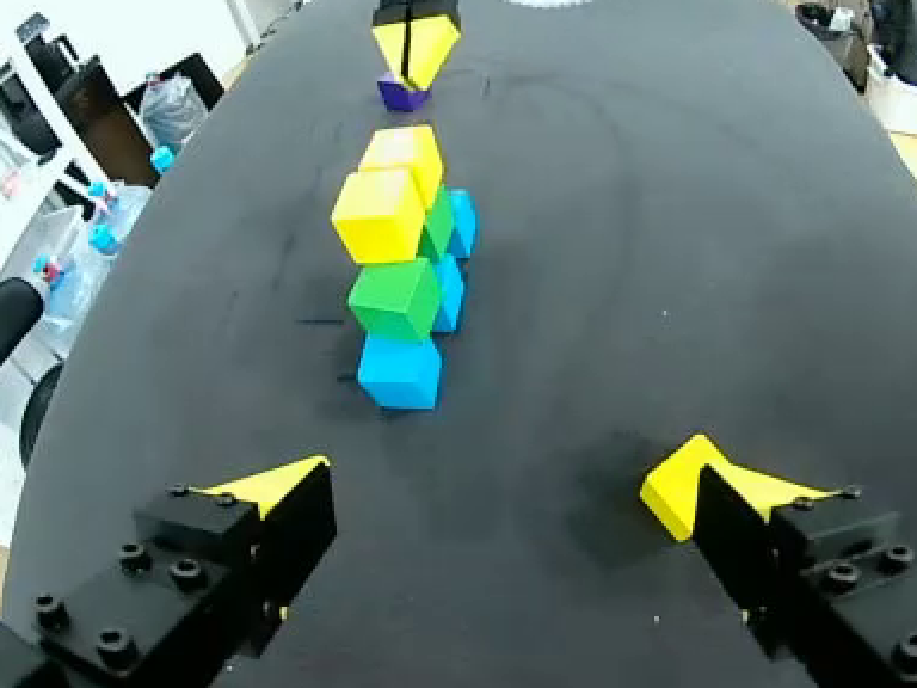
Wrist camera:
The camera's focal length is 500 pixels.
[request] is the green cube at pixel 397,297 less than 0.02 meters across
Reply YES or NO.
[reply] NO.
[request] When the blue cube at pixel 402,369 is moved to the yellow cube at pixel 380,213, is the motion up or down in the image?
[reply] up
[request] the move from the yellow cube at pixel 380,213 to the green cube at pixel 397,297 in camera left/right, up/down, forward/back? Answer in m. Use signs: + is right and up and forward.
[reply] (+0.005, -0.035, +0.010)
